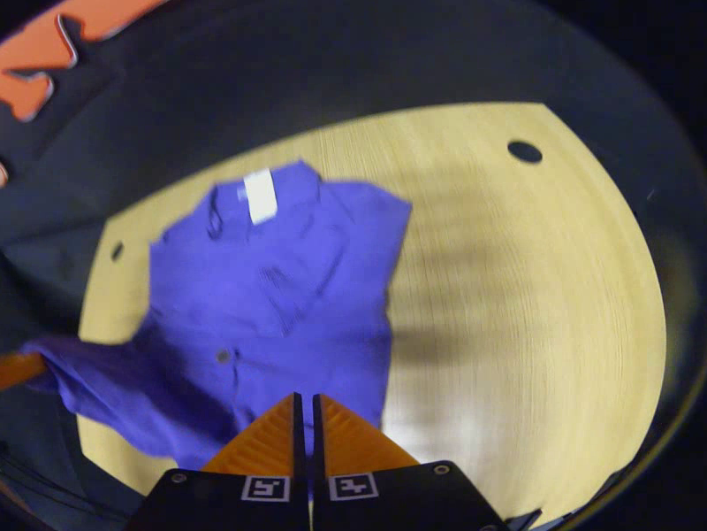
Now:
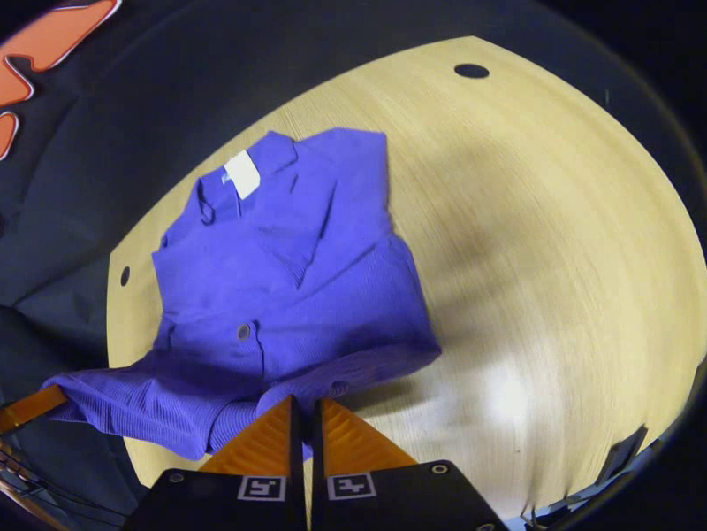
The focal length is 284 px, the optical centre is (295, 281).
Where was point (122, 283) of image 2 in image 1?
[112, 258]
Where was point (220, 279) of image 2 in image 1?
[211, 300]
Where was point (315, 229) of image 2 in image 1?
[314, 285]
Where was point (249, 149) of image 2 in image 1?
[274, 171]
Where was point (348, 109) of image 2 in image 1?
[384, 158]
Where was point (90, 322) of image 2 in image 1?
[68, 279]
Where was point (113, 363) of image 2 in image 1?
[85, 334]
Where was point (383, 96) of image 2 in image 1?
[423, 155]
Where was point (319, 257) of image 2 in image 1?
[311, 313]
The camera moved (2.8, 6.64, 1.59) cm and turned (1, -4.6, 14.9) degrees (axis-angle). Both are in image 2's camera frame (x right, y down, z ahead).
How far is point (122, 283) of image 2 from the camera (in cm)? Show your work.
In image 1: (112, 258)
Lens distortion: too large to triangulate
Depth ≈ 62.8 cm
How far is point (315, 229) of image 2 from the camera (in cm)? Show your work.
In image 1: (314, 285)
Lens distortion: too large to triangulate
Depth ≈ 31.3 cm
